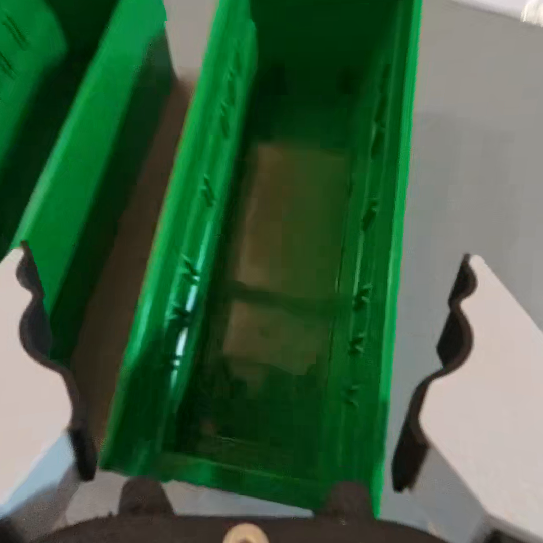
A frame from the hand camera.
**Question:** How far is the narrow green bin at pixel <294, 204> away from pixel <336, 153>? I need it in centimeters. Number only.
**Answer:** 5.1

**Question:** Need depth of the narrow green bin at pixel <294, 204> from the camera. I need it in centimeters. Number only.
**Answer:** 28.9

**Question:** In the actual world, pixel <334, 117> is how far from pixel <173, 369>? I need it in centimeters. Number only.
**Answer:** 21.9

**Question:** What's the camera's distance to pixel <20, 291>? I need it in centimeters. Number only.
**Answer:** 9.7

**Question:** Say which is nearer to the lens: pixel <173, 369> or pixel <336, 153>.
**Answer:** pixel <173, 369>

**Question:** Between pixel <288, 293> and pixel <88, 84>, which is further from where the shot was taken?
**Answer:** pixel <288, 293>

